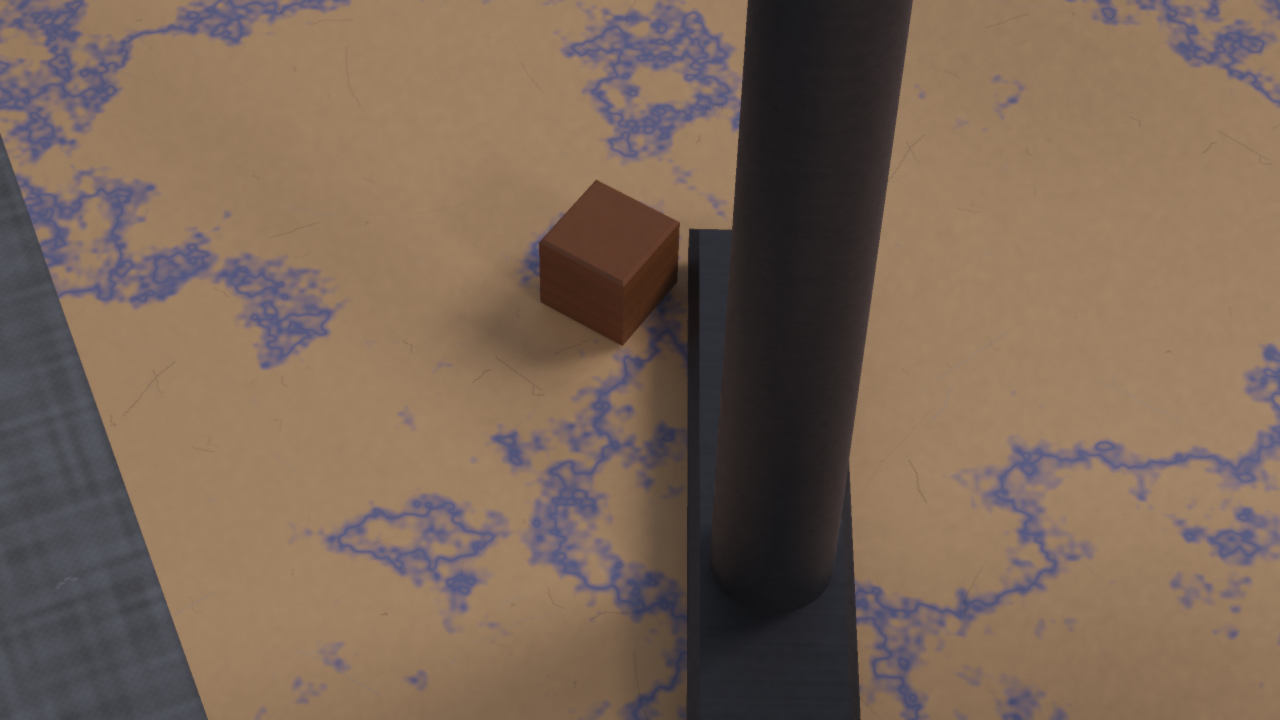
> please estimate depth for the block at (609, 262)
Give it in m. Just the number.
0.497
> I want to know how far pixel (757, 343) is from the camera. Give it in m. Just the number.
0.400
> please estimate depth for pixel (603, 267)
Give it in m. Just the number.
0.496
